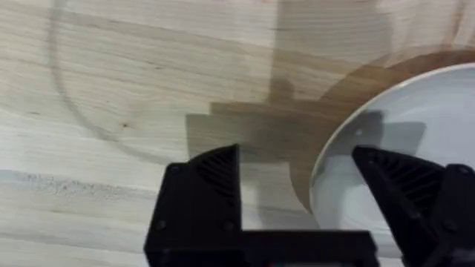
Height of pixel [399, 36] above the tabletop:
0 millimetres
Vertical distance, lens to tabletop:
187 millimetres
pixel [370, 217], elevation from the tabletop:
25 millimetres
